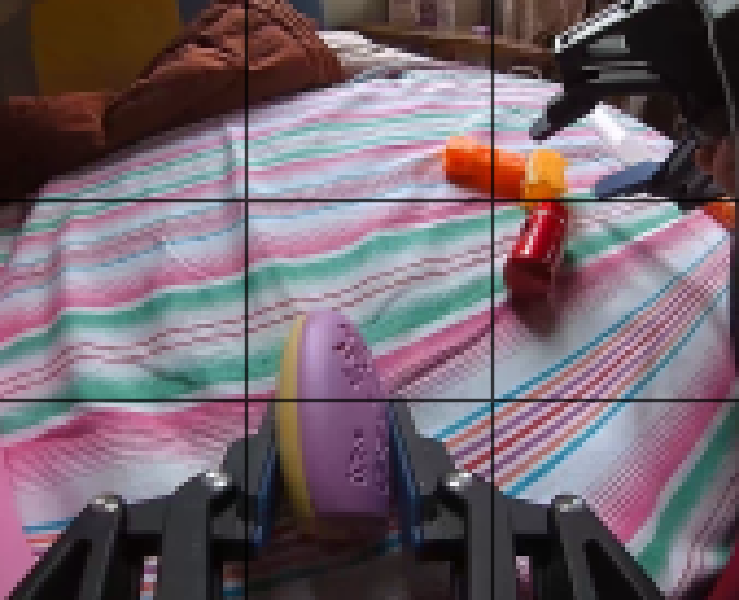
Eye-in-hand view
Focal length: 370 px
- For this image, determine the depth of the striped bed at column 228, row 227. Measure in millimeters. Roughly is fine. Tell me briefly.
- Maybe 202 millimetres.
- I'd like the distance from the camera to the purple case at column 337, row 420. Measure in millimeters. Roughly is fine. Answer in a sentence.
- It's roughly 88 millimetres from the lens.
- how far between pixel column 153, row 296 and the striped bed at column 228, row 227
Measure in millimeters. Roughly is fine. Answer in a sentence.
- They're about 64 millimetres apart.
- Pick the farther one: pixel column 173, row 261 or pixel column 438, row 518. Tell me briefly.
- Looks like pixel column 173, row 261.
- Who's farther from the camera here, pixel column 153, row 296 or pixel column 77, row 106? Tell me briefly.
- Probably pixel column 77, row 106.
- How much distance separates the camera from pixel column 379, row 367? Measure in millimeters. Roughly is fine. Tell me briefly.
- 139 millimetres or so.
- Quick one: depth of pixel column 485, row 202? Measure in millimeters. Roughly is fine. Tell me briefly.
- Roughly 232 millimetres.
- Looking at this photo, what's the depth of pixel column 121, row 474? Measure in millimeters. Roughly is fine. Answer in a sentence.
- The camera is 93 millimetres from pixel column 121, row 474.
